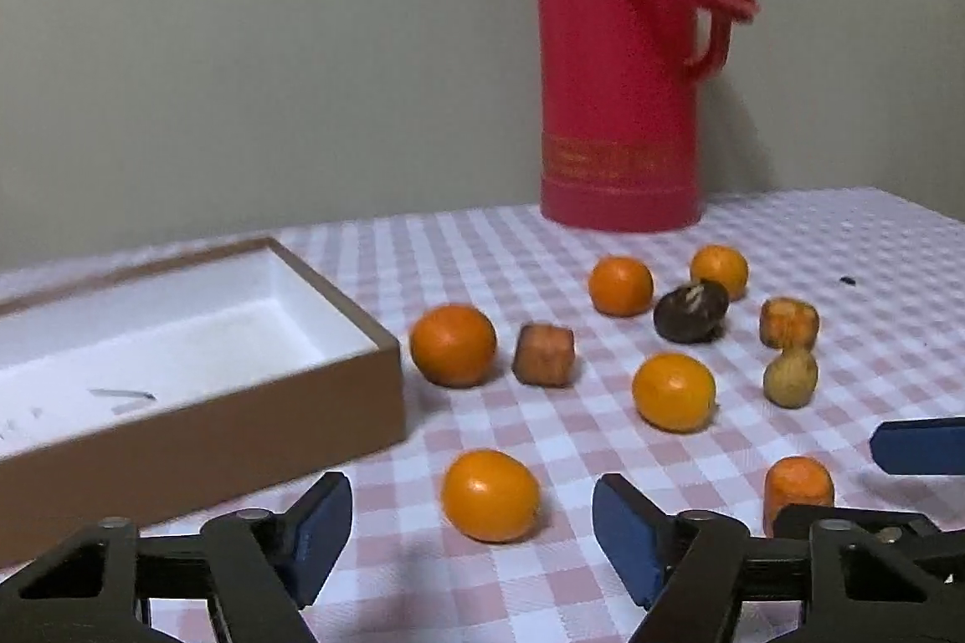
In a 1x2 grid whose cells are indexed by increasing x, which cell contains the brown box at pixel <163, 390>, column 0 or column 1?
Answer: column 0
In a 1x2 grid whose cells are indexed by decreasing x, which cell contains the brown box at pixel <163, 390>, column 1 or column 0?
Answer: column 1
